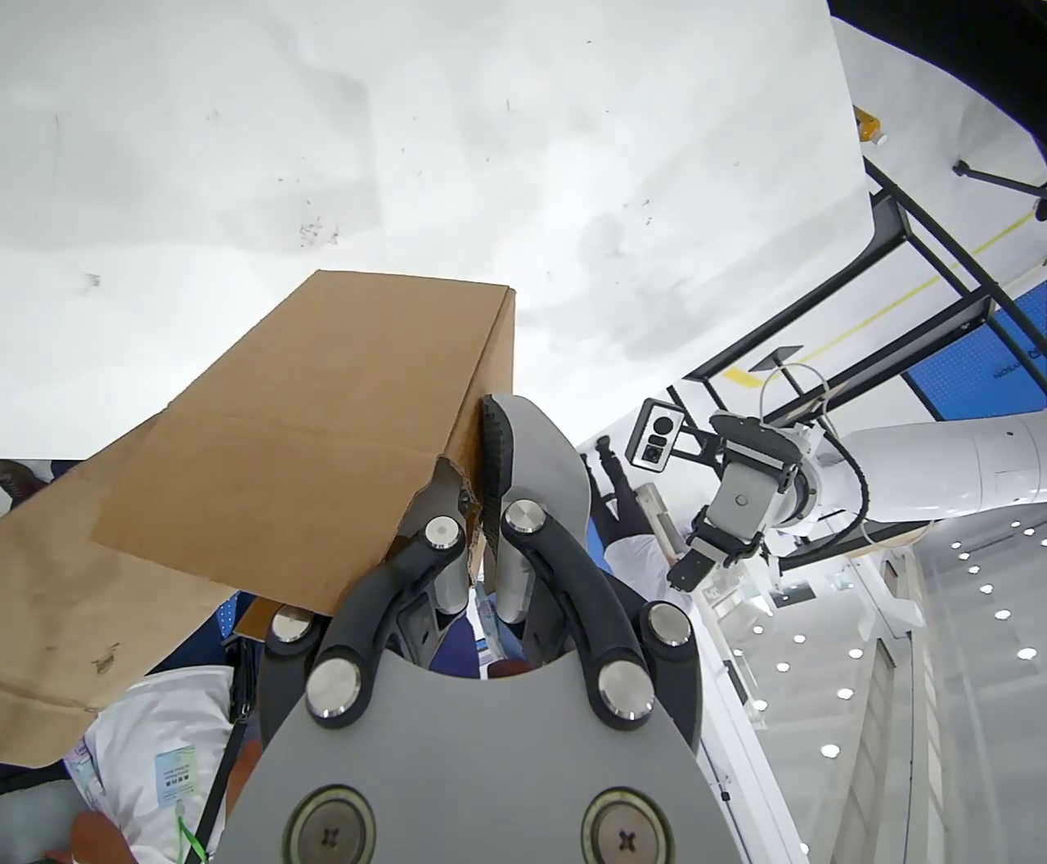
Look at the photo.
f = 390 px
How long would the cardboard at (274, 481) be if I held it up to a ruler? 11.5 centimetres
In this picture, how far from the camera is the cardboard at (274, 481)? 9.1 centimetres
